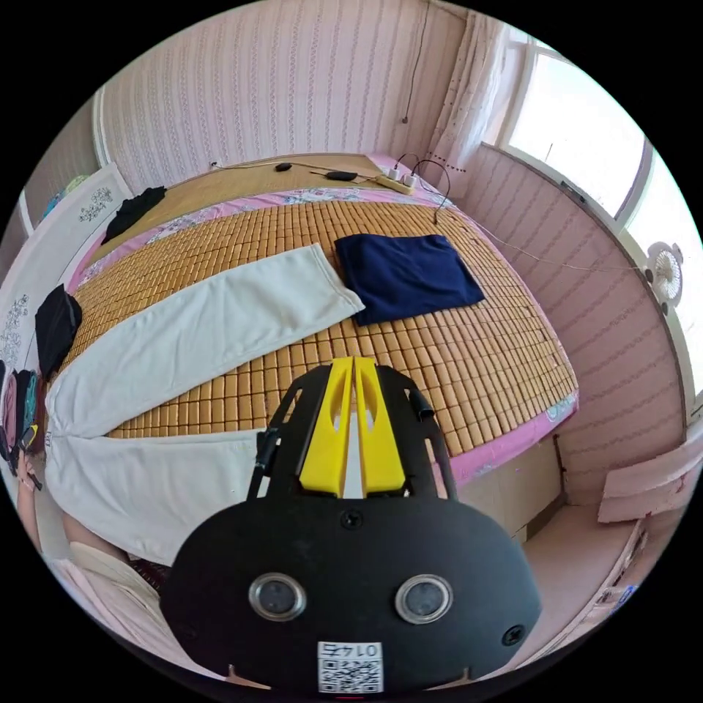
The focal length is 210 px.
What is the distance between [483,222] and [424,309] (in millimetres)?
1260

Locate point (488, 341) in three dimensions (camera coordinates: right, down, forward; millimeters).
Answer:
(279, -35, 369)

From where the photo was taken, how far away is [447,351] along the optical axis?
343 mm

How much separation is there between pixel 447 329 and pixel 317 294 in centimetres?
25.2

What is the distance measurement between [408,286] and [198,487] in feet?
1.584

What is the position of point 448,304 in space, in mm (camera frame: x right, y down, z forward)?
(192, -108, 382)

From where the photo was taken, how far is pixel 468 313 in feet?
1.293

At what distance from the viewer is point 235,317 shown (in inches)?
12.85

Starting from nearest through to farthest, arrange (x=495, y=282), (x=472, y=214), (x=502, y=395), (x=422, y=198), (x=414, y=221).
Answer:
(x=502, y=395) < (x=495, y=282) < (x=414, y=221) < (x=422, y=198) < (x=472, y=214)

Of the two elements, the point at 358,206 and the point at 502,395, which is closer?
the point at 502,395

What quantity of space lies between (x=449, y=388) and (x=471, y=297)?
0.758 feet

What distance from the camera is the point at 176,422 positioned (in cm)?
24.8

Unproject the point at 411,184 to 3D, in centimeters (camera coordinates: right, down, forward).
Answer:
(23.8, -71.7, 65.1)

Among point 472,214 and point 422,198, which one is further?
point 472,214

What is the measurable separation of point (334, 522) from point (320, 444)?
3.0cm

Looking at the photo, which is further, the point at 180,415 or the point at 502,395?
the point at 502,395

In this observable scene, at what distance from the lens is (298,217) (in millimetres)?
516

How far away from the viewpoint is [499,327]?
38.8 centimetres

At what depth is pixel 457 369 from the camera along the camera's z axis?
13.02 inches

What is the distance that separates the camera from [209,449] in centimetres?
23.1

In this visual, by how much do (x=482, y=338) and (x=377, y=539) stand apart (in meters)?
0.426

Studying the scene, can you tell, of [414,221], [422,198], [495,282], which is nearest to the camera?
[495,282]

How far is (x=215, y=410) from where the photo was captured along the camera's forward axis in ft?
0.873
